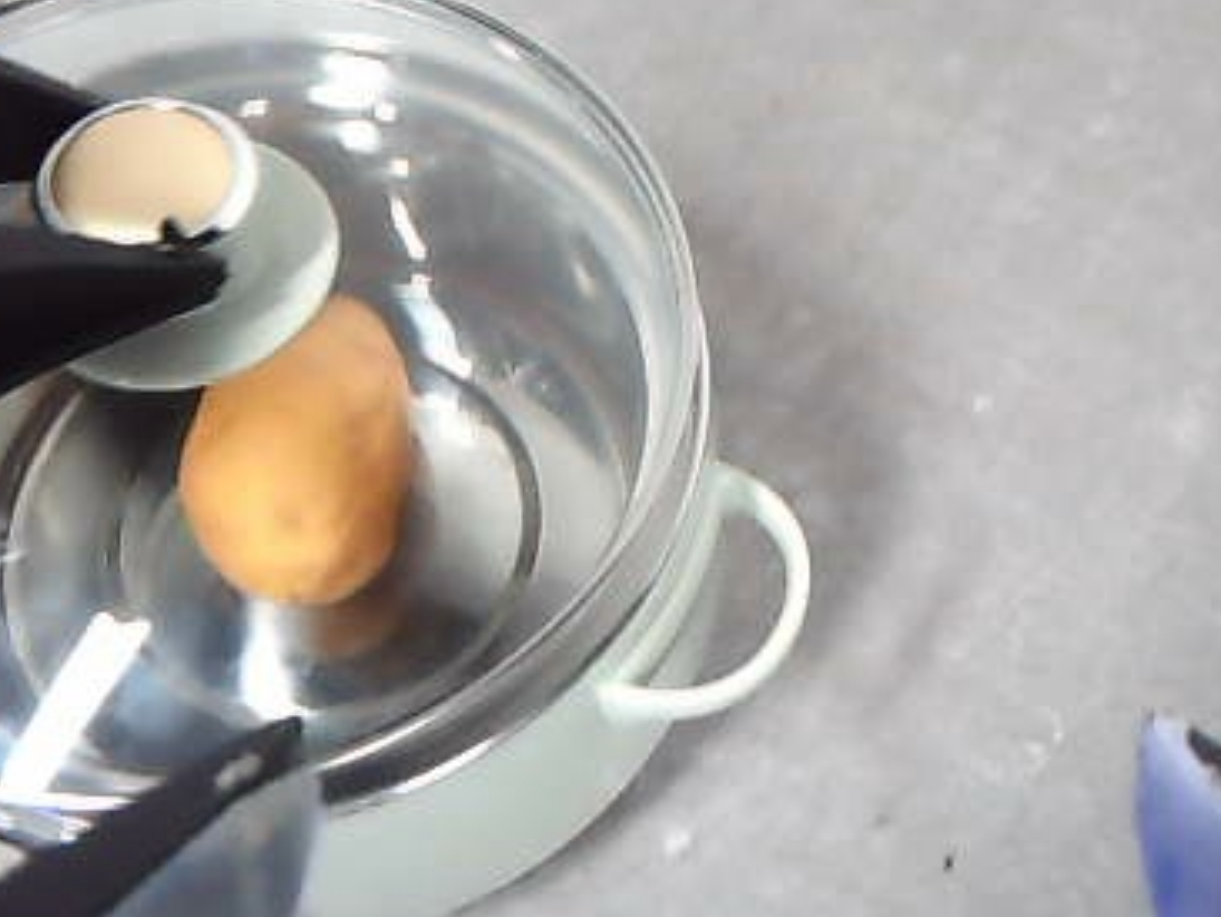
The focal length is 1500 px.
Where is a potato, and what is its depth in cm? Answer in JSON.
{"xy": [296, 450], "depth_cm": 41.6}
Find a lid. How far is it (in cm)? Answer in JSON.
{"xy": [15, 617], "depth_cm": 42.0}
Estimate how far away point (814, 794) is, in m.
0.486
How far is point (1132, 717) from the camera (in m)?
0.500
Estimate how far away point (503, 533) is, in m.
0.481
